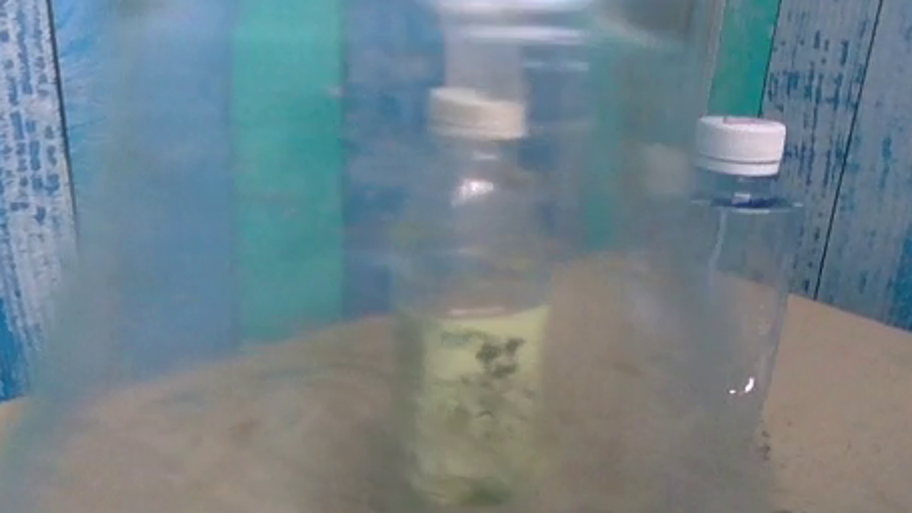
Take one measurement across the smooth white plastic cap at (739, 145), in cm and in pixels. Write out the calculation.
Physical size ~ 2.3 cm
Opposite edges: (739, 117), (739, 175)
Size in the image = 175 - 117 = 58 px
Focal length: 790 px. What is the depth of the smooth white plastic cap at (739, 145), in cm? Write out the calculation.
Depth = focal length * physical size / size in the image = 790 * 2.3 / 58 = 31.3 cm
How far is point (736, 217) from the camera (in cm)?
29.3
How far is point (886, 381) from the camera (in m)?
0.494
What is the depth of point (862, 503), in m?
0.377
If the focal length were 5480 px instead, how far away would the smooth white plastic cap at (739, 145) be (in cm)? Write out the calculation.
Depth = focal length * physical size / size in the image = 5480 * 2.3 / 58 = 217.3 cm
